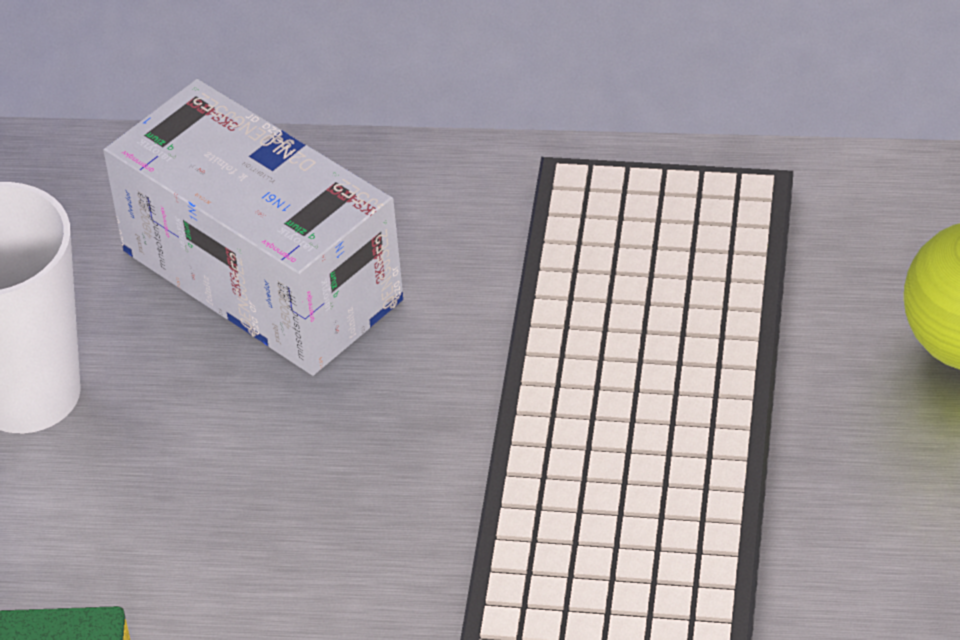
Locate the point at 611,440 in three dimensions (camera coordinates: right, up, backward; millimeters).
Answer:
(62, -57, -1462)

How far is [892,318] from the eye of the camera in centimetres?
152.9

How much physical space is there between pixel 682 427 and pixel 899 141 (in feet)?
0.784

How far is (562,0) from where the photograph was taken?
2.925 meters

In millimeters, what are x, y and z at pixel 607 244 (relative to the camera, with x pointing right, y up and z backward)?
(64, 38, -1551)

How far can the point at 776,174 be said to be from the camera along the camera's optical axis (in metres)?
1.581

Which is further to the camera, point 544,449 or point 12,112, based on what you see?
point 12,112

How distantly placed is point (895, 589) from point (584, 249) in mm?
248

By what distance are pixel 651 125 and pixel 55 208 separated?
1399 mm

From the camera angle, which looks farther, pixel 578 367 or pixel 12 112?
pixel 12 112

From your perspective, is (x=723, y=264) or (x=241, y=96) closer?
(x=723, y=264)

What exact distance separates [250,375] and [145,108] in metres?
1.361

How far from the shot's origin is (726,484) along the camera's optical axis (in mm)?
1441

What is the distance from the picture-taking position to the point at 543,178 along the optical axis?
62.49 inches

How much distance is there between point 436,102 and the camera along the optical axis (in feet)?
9.313

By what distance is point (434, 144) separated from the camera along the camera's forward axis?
162.8 centimetres

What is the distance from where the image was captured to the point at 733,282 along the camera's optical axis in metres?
1.531
